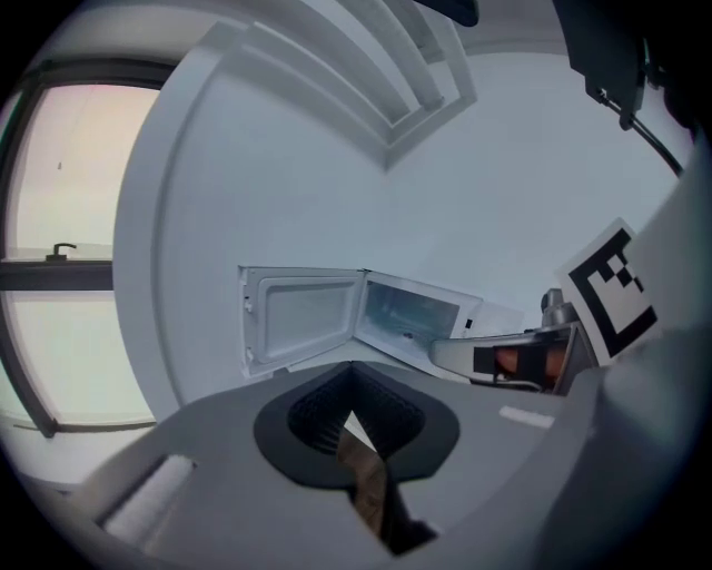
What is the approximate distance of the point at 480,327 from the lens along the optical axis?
1.017ft

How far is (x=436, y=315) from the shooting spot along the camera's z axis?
25.06 inches

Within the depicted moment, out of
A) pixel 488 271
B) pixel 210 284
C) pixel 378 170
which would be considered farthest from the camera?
pixel 378 170

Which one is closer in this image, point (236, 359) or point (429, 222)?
point (236, 359)

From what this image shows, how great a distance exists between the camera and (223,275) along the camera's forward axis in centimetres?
42.1

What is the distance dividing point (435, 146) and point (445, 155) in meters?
0.086

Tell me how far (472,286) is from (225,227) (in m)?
0.907

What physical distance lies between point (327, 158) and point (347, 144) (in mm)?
157

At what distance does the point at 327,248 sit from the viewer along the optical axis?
0.694m

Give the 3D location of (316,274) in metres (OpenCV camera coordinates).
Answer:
(-0.085, -0.018, 0.380)

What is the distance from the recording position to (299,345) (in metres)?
0.398

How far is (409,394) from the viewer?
0.220 feet

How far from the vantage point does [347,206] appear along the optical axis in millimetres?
723

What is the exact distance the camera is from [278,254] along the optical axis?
542 millimetres

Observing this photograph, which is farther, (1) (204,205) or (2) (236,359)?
(2) (236,359)

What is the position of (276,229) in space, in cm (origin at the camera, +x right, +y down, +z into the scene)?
(-25.6, -17.4, 51.6)

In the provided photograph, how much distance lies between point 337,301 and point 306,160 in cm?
51.7

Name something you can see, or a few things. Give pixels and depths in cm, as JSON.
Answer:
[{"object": "open microwave", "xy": [413, 323], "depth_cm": 69.1}]
